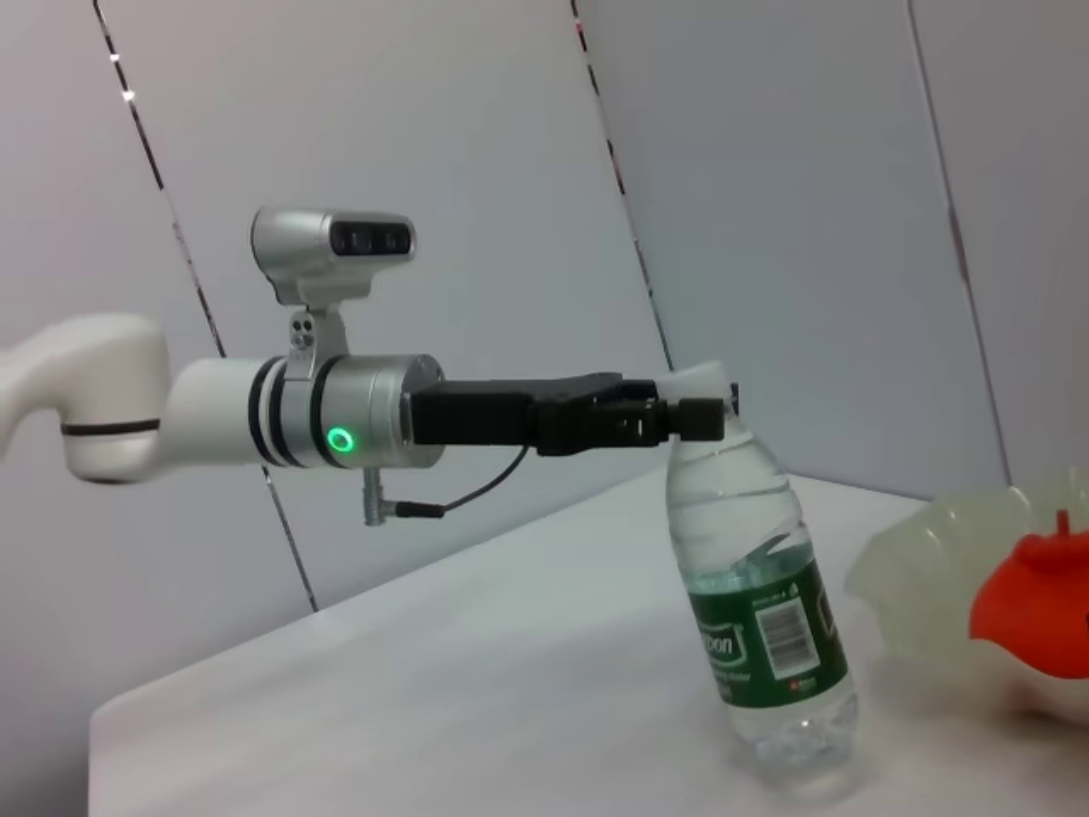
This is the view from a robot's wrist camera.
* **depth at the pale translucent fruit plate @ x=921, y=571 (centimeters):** 57
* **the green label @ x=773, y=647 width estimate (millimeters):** 57
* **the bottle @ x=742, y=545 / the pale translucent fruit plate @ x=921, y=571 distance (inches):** 7
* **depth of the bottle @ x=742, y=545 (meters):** 0.45
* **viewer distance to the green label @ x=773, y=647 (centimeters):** 45
